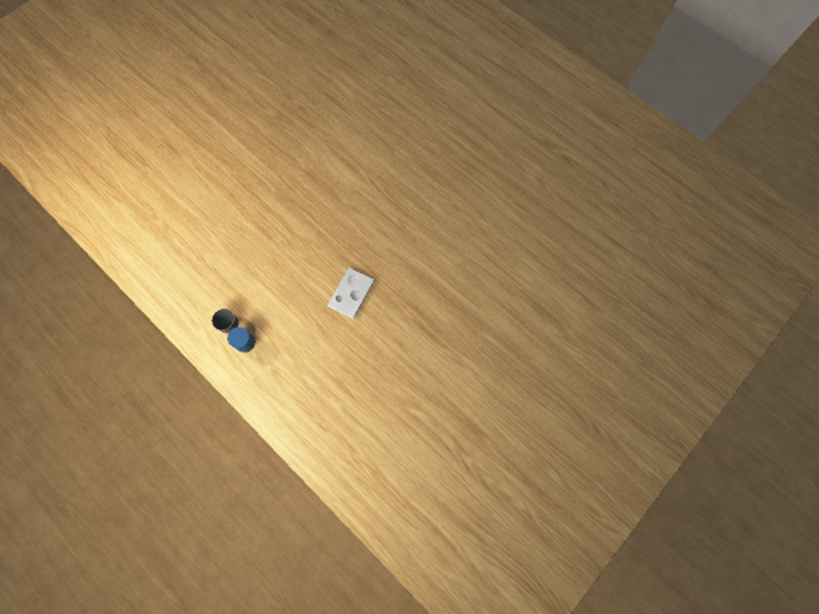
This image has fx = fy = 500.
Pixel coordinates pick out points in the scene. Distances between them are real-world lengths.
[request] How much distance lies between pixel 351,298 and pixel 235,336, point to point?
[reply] 24.2 cm
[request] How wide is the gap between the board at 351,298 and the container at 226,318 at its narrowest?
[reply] 18.6 cm
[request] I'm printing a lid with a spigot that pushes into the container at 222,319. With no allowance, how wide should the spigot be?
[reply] 4.3 cm
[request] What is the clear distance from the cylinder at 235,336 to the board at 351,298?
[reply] 16.3 cm
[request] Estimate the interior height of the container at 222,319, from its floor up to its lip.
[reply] 3.3 cm
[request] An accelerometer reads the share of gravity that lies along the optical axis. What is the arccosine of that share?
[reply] 17°
